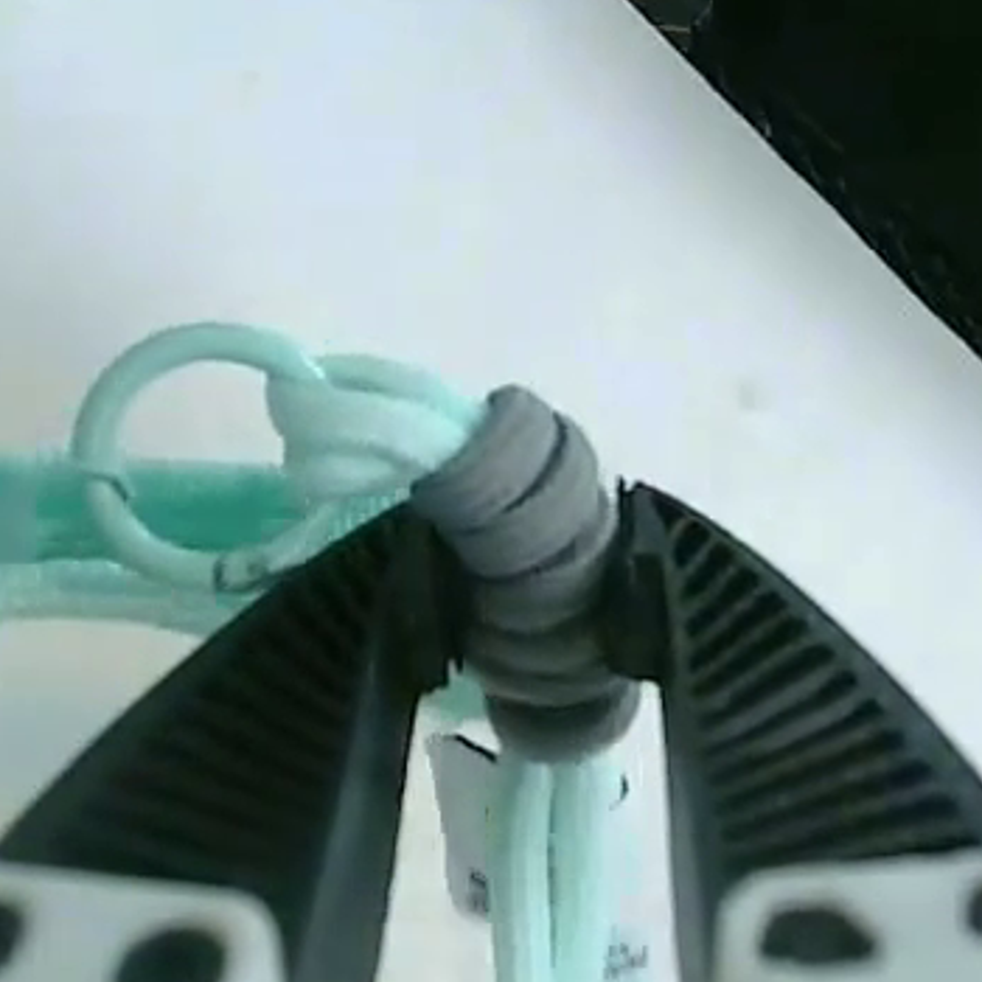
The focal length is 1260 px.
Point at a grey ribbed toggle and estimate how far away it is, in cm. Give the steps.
Position in the image: (523, 506)
Opposite edges: (485, 421), (597, 750)
Span in pixels = √((597 - 485)² + (750 - 421)²) = 348 px
Physical span ≈ 3.8 cm
Distance from the camera = focal length × physical span / span in pixels = 1260 × 3.8 / 348 = 13.8 cm
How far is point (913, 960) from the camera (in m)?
0.07
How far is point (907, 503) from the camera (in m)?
0.45
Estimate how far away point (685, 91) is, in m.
0.52
